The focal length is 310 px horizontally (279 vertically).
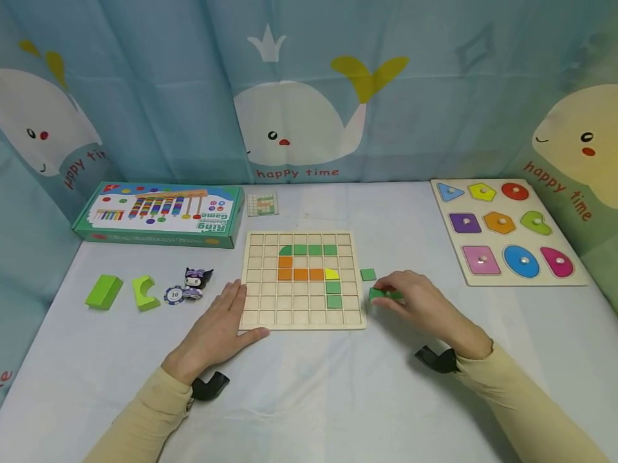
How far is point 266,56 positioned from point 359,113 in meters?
0.198

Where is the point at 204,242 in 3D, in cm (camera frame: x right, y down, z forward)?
(-20.6, 2.4, 59.4)

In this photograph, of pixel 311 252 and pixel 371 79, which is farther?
pixel 311 252

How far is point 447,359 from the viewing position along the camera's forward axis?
429 millimetres

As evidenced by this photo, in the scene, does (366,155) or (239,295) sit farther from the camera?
(366,155)

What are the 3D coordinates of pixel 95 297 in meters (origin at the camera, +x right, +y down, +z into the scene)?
(-0.376, 0.130, 0.522)

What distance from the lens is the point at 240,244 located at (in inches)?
24.43

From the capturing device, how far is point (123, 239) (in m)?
0.598

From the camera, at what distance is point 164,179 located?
69.8 cm

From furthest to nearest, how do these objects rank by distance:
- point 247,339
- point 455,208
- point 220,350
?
point 455,208 → point 247,339 → point 220,350

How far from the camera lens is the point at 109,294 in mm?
532

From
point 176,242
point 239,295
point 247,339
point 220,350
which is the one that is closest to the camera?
point 220,350

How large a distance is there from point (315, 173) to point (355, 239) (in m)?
0.195

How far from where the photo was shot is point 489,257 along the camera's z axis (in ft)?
2.009

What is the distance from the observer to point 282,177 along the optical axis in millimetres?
706

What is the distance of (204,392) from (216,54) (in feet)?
1.823

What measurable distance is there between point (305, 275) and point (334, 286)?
0.058 metres

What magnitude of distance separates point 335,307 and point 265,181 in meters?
0.359

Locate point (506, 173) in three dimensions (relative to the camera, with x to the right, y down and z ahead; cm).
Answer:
(47.9, -15.5, 76.0)

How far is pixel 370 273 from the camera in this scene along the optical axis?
1.933 ft

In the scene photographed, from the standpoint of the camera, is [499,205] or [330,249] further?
[499,205]

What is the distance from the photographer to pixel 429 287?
45.8 centimetres

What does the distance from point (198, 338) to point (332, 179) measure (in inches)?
18.46
